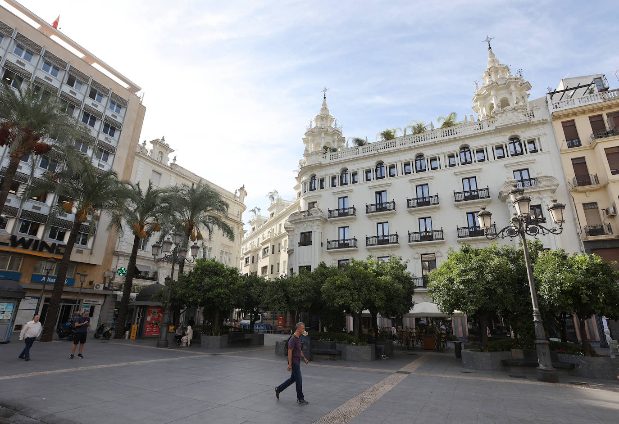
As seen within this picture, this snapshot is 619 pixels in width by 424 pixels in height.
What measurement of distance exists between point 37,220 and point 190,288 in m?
18.2

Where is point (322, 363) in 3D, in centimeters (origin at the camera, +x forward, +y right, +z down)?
(1444, 58, 687)

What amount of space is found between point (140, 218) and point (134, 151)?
15.8 metres

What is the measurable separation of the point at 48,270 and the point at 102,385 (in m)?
18.4

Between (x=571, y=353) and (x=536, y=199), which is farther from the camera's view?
(x=536, y=199)

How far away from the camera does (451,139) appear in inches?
1185

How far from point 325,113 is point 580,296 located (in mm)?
33711

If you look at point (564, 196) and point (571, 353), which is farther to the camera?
point (564, 196)

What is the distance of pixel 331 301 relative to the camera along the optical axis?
16562 mm

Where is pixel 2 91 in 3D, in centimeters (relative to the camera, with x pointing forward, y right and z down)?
(1573, -1523, -597)

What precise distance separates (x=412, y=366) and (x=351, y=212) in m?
19.2

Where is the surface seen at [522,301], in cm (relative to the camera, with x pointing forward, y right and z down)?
(1368, 917, 387)

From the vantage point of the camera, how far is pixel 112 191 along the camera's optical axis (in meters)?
21.4

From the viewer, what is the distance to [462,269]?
45.1ft

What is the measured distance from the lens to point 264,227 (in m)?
59.9

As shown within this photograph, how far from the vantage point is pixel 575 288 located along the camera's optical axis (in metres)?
11.4

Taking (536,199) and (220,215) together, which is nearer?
(536,199)

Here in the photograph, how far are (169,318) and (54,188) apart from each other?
1130 cm

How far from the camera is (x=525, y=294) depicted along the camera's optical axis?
45.1 ft

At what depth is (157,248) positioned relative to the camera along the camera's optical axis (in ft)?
69.1

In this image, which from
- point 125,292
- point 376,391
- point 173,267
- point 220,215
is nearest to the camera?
point 376,391

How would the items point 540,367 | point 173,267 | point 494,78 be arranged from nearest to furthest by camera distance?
1. point 540,367
2. point 173,267
3. point 494,78

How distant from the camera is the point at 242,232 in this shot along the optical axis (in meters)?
50.0
